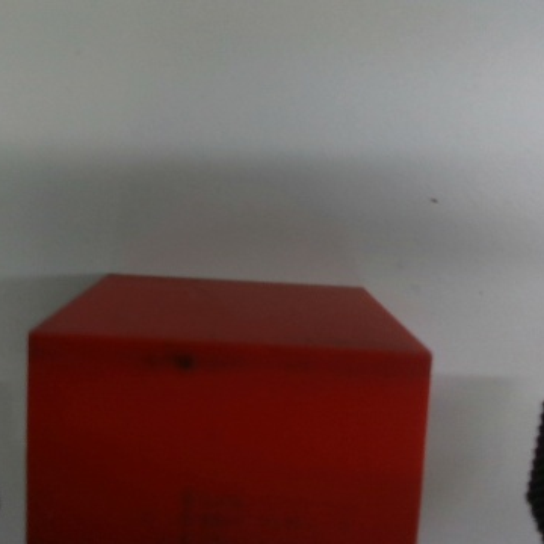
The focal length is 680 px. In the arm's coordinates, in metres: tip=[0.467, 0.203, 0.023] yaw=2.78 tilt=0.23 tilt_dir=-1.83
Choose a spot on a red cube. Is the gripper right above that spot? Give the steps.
Red cube: at (225, 404)
Spot straight below the gripper: (275, 452)
Gap right in the picture ~ -0.008 m
Gap up in the picture ~ 0.017 m
Picture right, in the arm's axes = (cos(yaw), sin(yaw)) = (cos(2.78), sin(2.78)) = (-0.935, 0.354)
Picture up, in the arm's axes = (-sin(yaw), cos(yaw)) = (-0.354, -0.935)
Move = gap right * picture right + gap up * picture up = -0.008 * (-0.935, 0.354) + 0.017 * (-0.354, -0.935) = (0.001, -0.019) m
Target = tip + move = (0.467, 0.203) + (0.001, -0.019) = (0.468, 0.184) m
Distance to move = sqrt(0.001**2 + (-0.019)**2) = 0.019 m
Lined up (within 0.02 m)? 0.019 < 0.02, so yes
